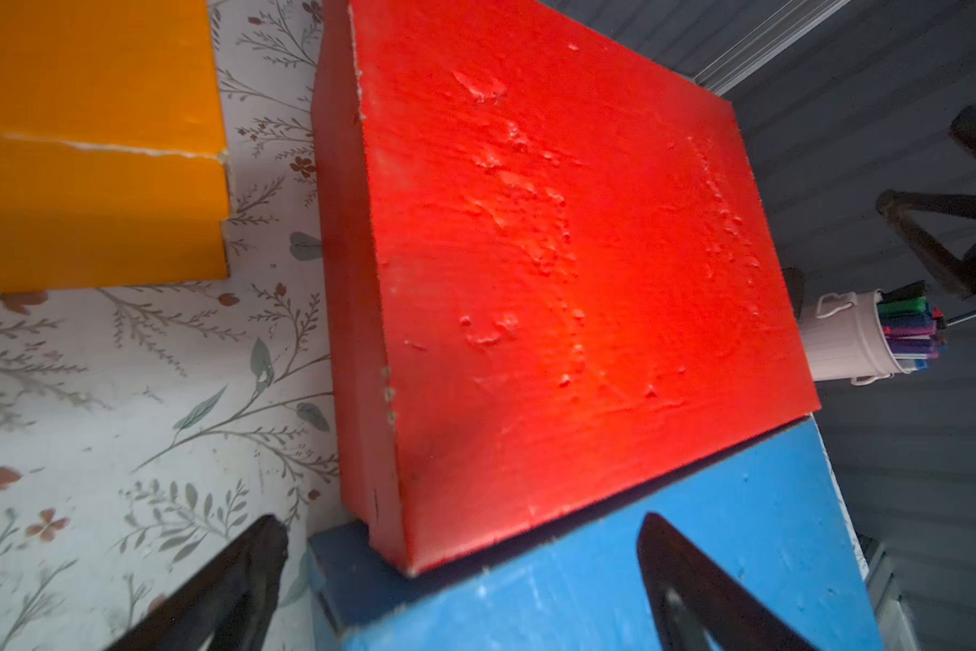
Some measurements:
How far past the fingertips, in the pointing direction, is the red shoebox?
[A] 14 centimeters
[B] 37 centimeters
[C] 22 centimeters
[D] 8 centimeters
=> D
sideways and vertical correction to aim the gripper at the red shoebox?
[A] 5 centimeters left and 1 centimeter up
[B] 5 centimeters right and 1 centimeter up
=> B
